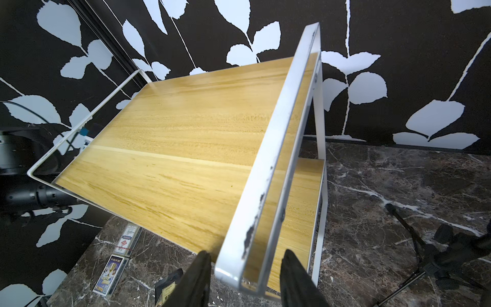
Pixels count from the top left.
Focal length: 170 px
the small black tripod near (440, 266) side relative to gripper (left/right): Right.
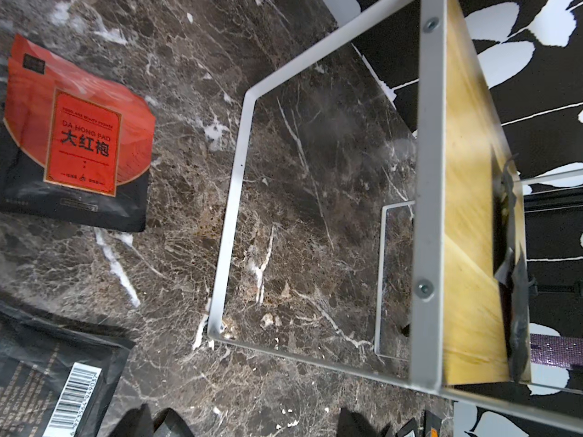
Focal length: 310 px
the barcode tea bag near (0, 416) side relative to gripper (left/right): Left.
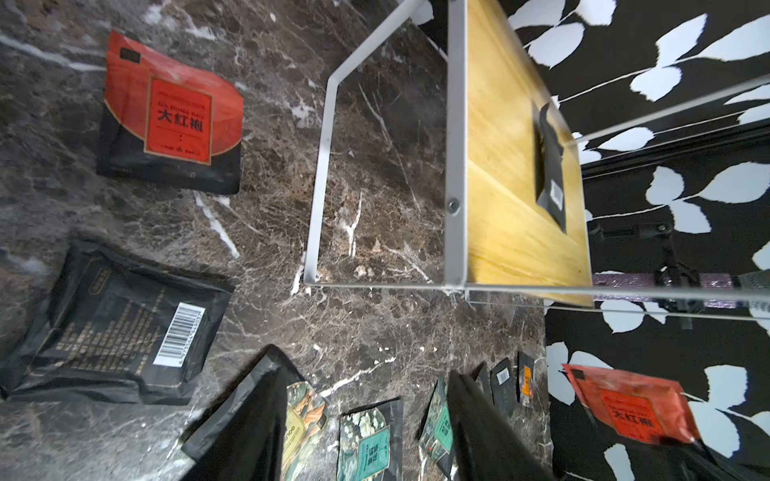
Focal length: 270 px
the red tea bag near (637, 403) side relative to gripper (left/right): Right.
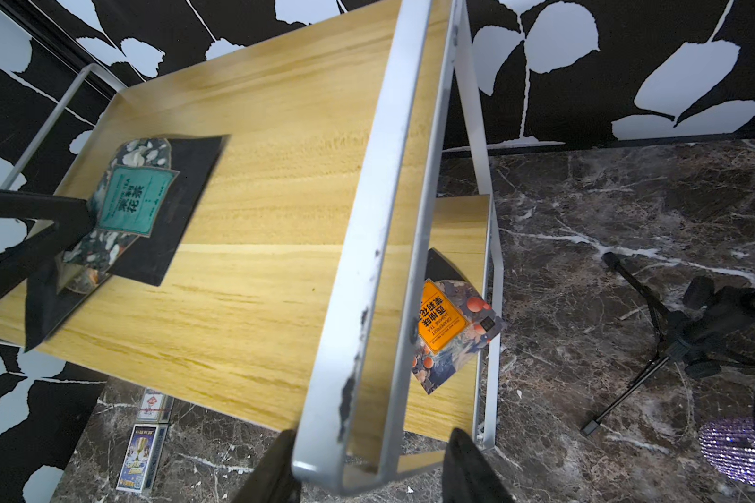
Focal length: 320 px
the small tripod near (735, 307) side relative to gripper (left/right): Right.
